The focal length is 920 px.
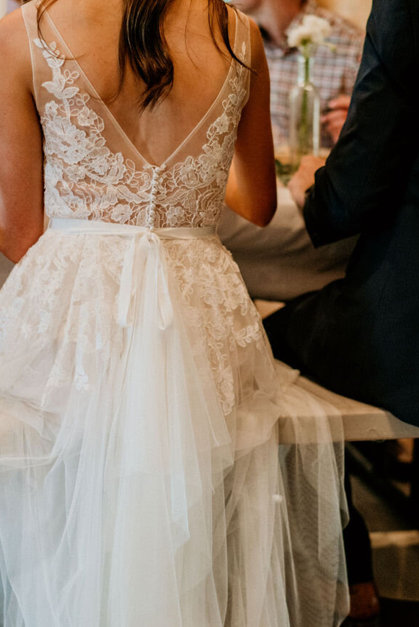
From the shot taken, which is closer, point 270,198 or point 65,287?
point 65,287

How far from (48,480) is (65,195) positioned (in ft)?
1.51

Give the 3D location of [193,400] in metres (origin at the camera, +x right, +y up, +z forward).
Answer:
(-0.03, -0.13, 1.43)

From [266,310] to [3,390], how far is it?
71.9 inches

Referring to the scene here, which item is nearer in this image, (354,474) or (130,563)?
(130,563)

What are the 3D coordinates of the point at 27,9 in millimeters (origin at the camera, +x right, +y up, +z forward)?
(-280, 468, 1396)

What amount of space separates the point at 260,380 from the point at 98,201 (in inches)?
17.3

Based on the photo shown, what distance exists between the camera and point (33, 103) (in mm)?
1465

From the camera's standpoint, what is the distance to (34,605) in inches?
55.7

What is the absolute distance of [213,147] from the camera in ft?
4.93

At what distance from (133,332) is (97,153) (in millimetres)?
287

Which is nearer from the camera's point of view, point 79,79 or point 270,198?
point 79,79

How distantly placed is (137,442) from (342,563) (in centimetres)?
50

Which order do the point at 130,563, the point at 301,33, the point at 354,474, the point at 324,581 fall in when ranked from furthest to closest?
1. the point at 354,474
2. the point at 301,33
3. the point at 324,581
4. the point at 130,563

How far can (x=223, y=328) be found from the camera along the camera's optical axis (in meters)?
1.54

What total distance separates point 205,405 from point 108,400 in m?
0.15

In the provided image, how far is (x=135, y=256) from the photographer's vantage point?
57.3 inches

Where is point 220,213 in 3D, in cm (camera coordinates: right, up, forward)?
(2, 17, 161)

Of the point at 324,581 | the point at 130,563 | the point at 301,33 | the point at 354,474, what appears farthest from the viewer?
the point at 354,474

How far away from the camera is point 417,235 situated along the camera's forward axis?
1646mm

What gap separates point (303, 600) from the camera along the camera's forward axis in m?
1.65

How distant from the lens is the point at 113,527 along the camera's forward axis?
1413 millimetres

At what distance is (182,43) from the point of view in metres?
1.44
